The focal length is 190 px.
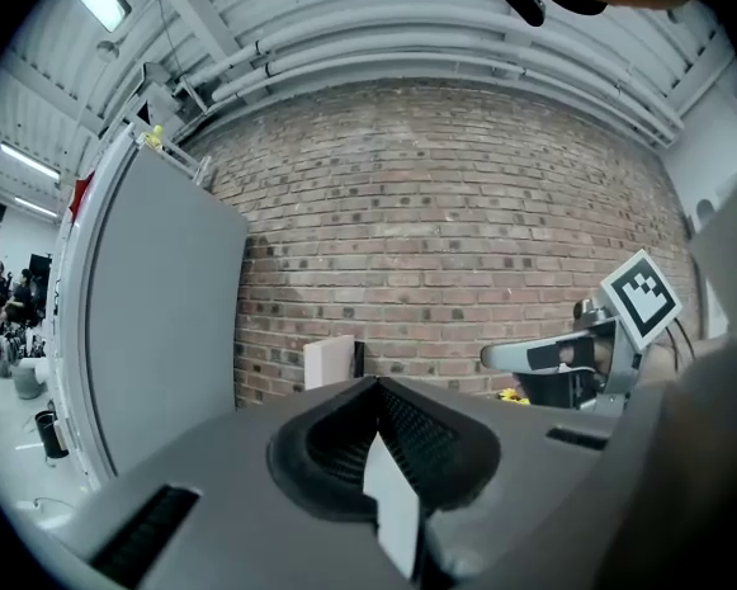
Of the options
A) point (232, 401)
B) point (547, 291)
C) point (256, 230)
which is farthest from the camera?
point (256, 230)

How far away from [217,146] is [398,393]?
172.9 cm

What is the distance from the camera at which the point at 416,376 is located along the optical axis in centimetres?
59.0

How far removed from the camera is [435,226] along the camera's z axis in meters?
0.628

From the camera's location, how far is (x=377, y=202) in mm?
672

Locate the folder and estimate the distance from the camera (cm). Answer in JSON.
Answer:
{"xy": [331, 360], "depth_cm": 43.7}

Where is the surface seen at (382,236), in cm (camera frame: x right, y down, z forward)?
(4.9, -20.6, 65.5)

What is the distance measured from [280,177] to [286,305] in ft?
1.979

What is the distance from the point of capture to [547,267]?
54.7cm

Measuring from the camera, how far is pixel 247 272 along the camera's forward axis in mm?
732

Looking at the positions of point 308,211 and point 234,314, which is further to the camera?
point 308,211

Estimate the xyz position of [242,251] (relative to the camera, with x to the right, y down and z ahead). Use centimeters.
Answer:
(-49.1, -16.4, 66.1)

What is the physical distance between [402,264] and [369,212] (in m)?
0.235

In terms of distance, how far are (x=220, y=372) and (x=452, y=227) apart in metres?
0.963

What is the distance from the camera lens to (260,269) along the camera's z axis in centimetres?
72.2

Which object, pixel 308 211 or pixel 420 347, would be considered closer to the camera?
pixel 420 347

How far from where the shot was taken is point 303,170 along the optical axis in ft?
2.443

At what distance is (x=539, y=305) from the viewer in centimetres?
54.2
